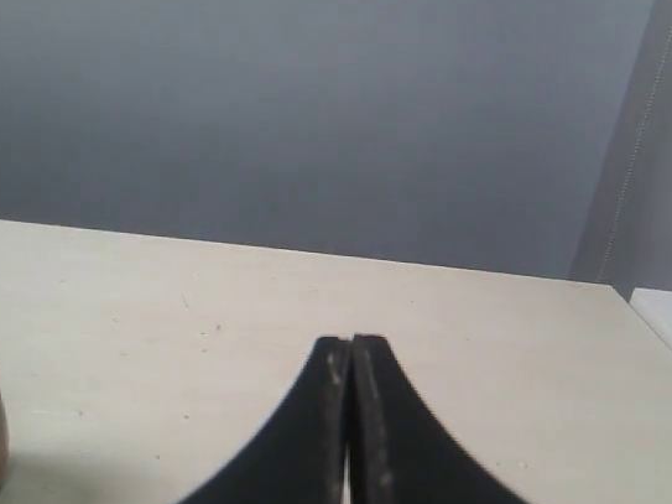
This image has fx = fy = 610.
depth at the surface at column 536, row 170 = 35.4 in.
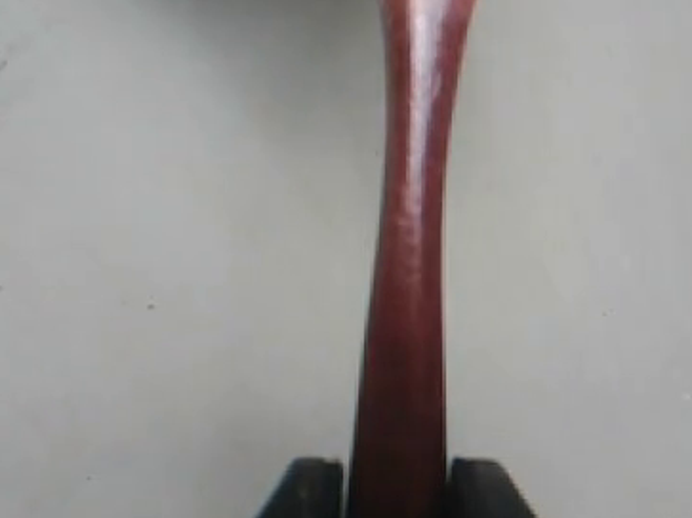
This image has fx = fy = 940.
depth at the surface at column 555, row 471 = 15.8 in.
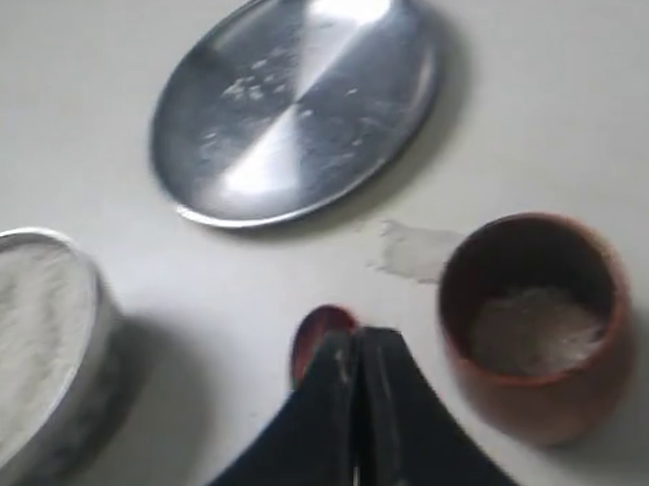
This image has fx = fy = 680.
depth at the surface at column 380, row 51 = 16.6 in.
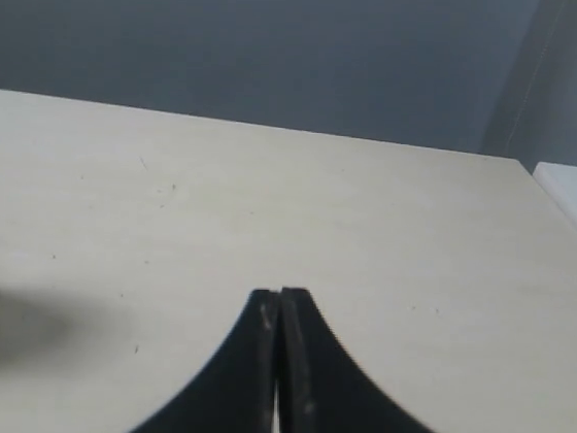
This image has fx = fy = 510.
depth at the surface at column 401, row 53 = 32.8 in.
